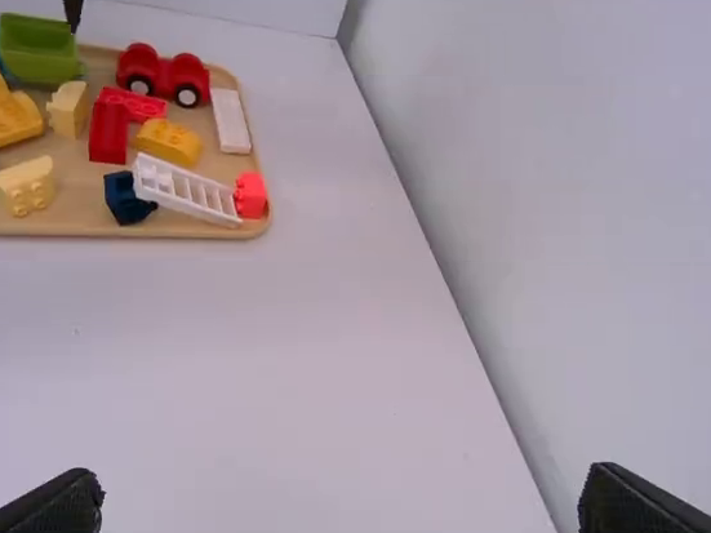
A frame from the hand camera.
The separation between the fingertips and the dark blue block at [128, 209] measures 39 cm.
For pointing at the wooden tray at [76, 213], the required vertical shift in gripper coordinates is down.
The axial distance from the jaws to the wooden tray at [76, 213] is 35 cm.
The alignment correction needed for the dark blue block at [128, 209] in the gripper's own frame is 18 cm to the left and 4 cm down.
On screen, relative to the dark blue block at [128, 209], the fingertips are lower.
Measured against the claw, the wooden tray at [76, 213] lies left.
